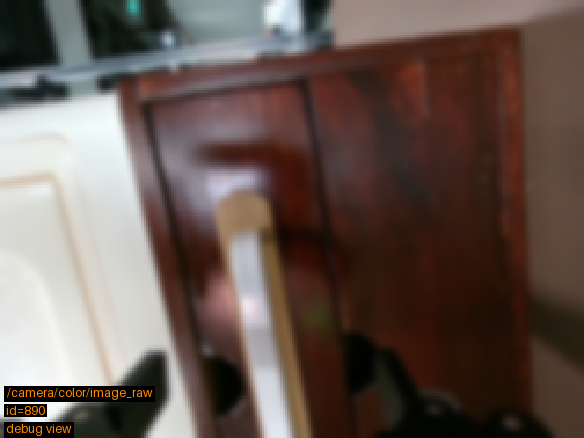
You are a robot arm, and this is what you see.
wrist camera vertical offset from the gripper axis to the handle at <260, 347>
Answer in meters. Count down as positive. 0.006
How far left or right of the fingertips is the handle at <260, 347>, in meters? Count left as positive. 0.004
